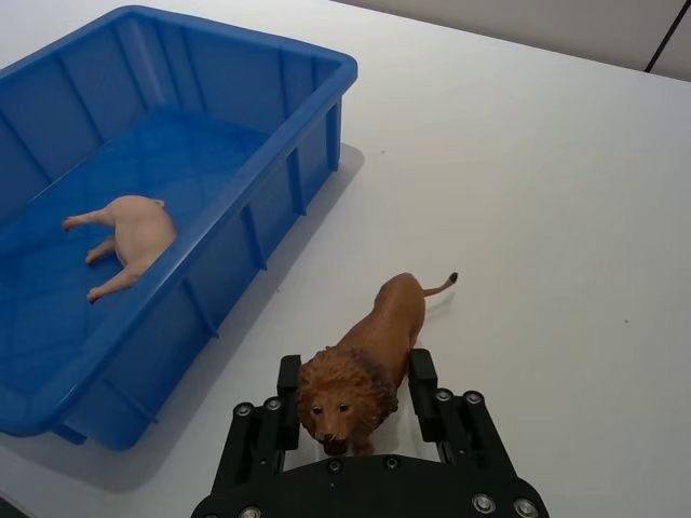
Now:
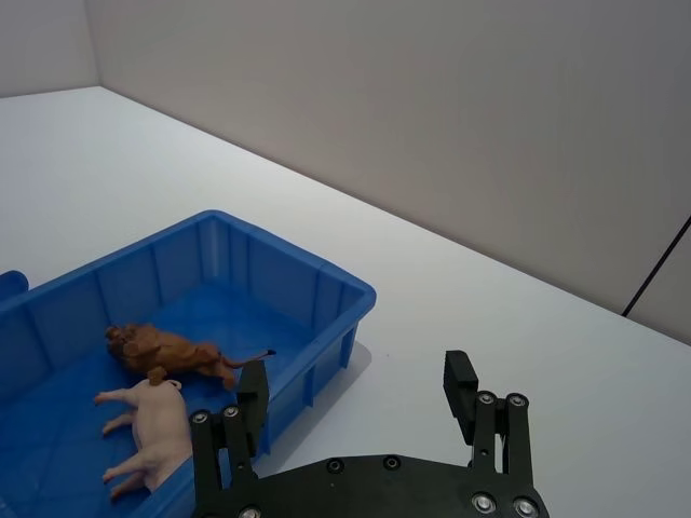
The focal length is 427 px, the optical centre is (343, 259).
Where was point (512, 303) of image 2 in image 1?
[516, 79]
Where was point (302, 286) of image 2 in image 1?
[265, 81]
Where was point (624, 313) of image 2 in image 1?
[647, 69]
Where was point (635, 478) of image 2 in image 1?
[675, 225]
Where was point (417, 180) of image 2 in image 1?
out of view
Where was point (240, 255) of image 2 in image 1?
[180, 62]
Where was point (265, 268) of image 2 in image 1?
[214, 71]
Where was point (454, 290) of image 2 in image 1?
[447, 76]
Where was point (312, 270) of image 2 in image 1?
[272, 53]
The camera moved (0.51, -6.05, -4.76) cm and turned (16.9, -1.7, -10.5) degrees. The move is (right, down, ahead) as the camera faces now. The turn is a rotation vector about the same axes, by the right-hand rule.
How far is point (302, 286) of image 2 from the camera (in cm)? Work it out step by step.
Same point in image 1: (265, 81)
Lens distortion: small
Corrected for the turn = (265, 81) rotated by (-16.9, 1.7, 10.5) degrees = (303, 207)
Shift in y = 207 − 286 = -79 px
Pixels from centre = 207 − 259 = -52 px
Depth = (focal length × move down − pixels from centre × move ahead) ÷ shift = (427 × (-6.05) − (-52) × (-4.76)) ÷ (-79) = (-2583.35 − 247.52) ÷ (-79) = -2830.87 ÷ (-79) = 35.8 cm
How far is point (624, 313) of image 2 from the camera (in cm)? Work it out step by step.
Same point in image 1: (647, 69)
Lens distortion: small
Corrected for the turn = (647, 69) rotated by (-16.9, 1.7, 10.5) degrees = (664, 258)
Shift in y = 258 − 313 = -55 px
Pixels from centre = 258 − 259 = -1 px
Depth = (focal length × move down − pixels from centre × move ahead) ÷ shift = (427 × (-6.05) − (-1) × (-4.76)) ÷ (-55) = (-2583.35 − 4.76) ÷ (-55) = -2588.11 ÷ (-55) = 47.1 cm
